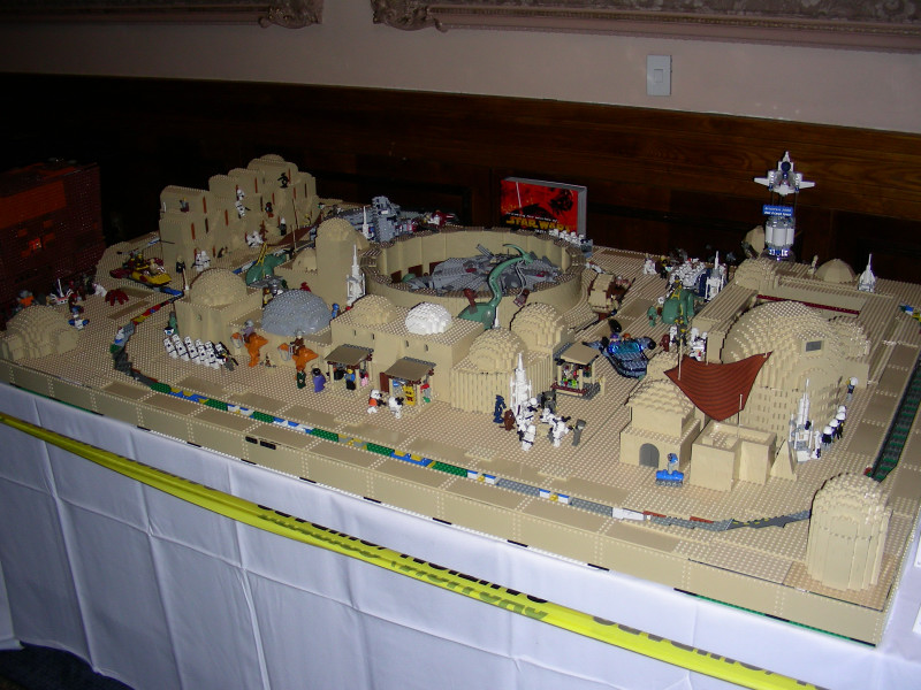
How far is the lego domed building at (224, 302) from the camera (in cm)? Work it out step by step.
Edges: (174, 307), (261, 307)
Actual size ≈ 17.8 cm
Apparent size = 261 - 174 = 87 px
Focal length ≈ 1010 px
Distance from the camera = focal length · actual size / apparent size = 1010 · 17.8 / 87 = 206.6 cm
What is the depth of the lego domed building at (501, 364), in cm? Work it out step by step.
Edges: (450, 373), (553, 373)
Actual size ≈ 17.9 cm
Apparent size = 553 - 450 = 103 px
Distance from the camera = focal length · actual size / apparent size = 1010 · 17.9 / 103 = 175.5 cm
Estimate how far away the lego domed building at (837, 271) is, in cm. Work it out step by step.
Edges: (816, 269), (855, 276)
Actual size ≈ 8.7 cm
Apparent size = √((855 - 816)² + (276 - 269)²) = 40 px
Distance from the camera = focal length · actual size / apparent size = 1010 · 8.7 / 40 = 219.7 cm
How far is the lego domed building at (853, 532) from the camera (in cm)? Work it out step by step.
Edges: (848, 473), (848, 590)
Actual size ≈ 14.7 cm
Apparent size = 590 - 473 = 117 px
Distance from the camera = focal length · actual size / apparent size = 1010 · 14.7 / 117 = 126.9 cm
